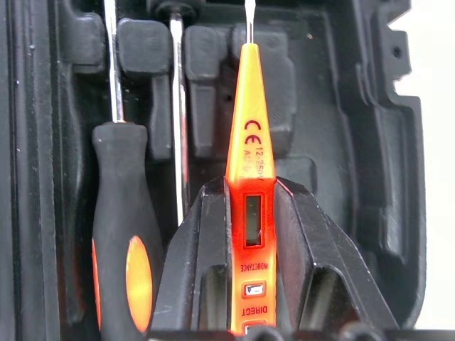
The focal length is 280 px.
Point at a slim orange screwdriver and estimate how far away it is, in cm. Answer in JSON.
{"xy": [249, 177], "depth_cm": 9.0}
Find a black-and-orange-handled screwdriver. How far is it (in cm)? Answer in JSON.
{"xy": [124, 235], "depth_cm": 9.1}
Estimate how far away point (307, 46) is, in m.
0.126
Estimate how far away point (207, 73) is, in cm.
10.2
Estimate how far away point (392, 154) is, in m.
0.114
